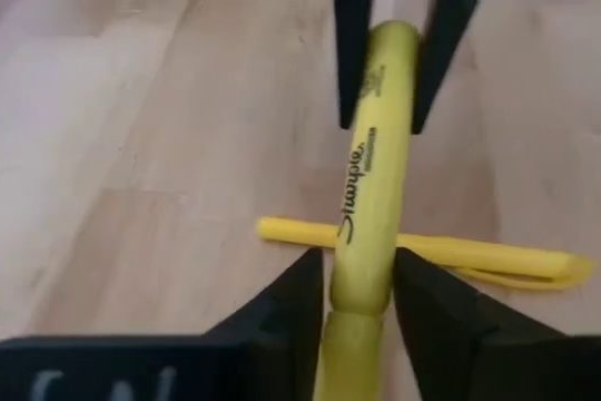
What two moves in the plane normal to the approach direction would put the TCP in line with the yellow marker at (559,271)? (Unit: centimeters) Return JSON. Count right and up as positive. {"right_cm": 8.5, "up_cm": -2.0}
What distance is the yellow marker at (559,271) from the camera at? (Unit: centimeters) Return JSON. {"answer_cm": 14.6}
